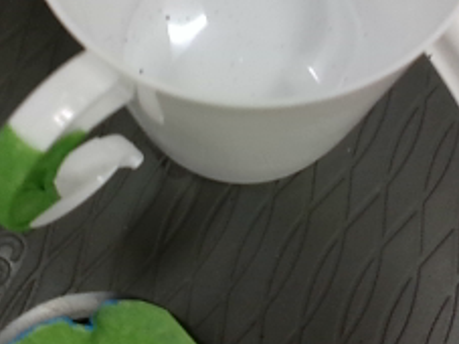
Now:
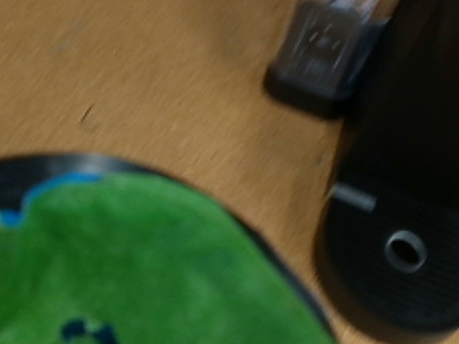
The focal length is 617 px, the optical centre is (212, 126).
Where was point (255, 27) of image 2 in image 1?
out of view
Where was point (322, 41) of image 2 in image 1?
out of view
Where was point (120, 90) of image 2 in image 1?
out of view
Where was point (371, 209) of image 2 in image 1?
out of view
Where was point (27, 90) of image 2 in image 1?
out of view
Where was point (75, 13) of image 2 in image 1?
out of view
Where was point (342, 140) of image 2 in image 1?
out of view
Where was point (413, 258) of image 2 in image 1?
out of view
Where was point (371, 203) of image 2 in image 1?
out of view
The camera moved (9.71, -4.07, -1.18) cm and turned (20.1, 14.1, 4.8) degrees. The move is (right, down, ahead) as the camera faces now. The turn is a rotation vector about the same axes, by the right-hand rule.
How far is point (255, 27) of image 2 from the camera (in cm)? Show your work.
Match in image 1: out of view, so can't triangulate
Depth ≈ 59.7 cm
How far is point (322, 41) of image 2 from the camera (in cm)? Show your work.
Match in image 1: out of view, so can't triangulate
Depth ≈ 49.0 cm
